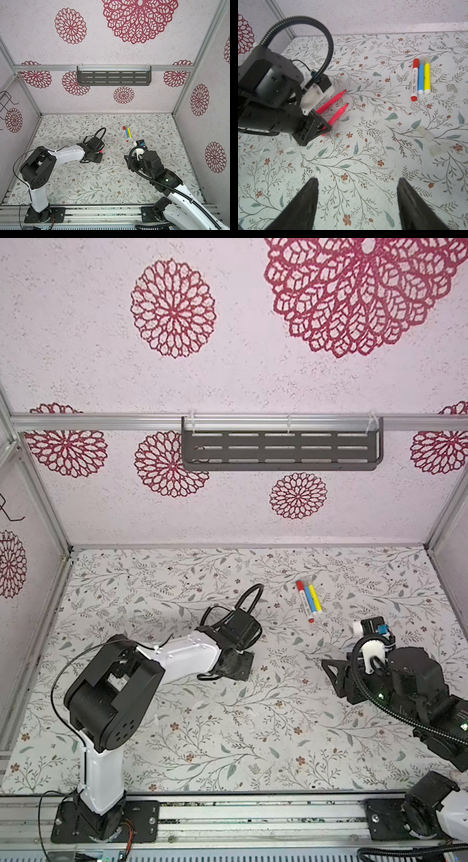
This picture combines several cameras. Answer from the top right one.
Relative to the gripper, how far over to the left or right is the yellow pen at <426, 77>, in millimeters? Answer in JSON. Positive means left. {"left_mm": -197}
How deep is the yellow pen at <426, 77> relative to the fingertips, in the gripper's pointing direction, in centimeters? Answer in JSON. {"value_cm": 29.5}
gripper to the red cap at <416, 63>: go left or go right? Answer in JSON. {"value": "right"}
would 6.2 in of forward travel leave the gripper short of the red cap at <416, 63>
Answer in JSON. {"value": true}
